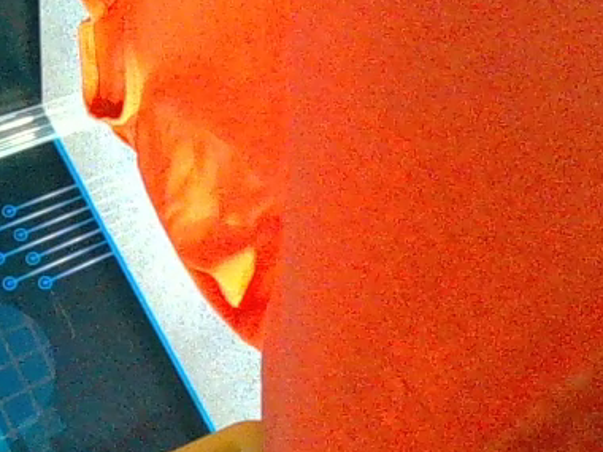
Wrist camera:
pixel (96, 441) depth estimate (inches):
29
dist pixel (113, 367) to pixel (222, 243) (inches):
19
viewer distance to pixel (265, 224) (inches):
14
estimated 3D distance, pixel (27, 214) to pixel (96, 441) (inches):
12
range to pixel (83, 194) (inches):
32
